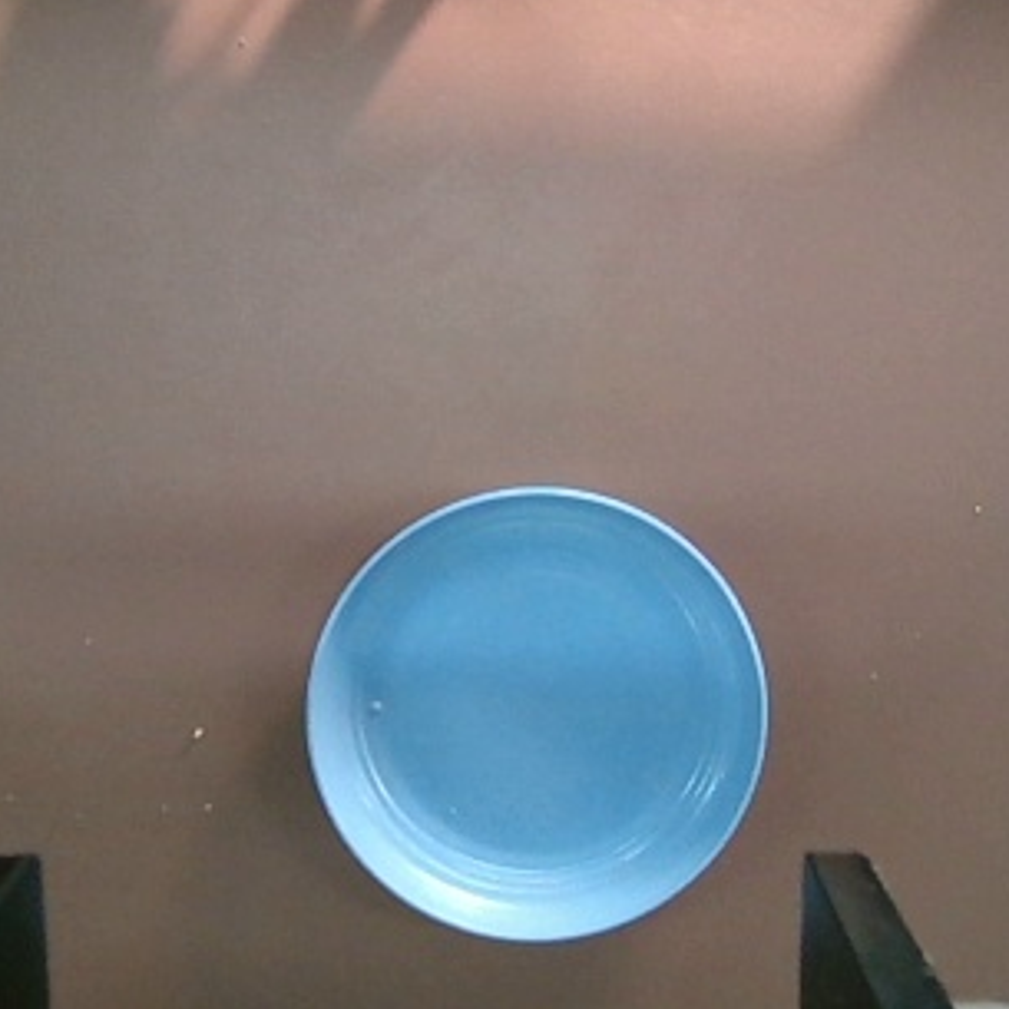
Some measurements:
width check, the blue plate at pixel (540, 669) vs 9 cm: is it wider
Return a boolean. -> true
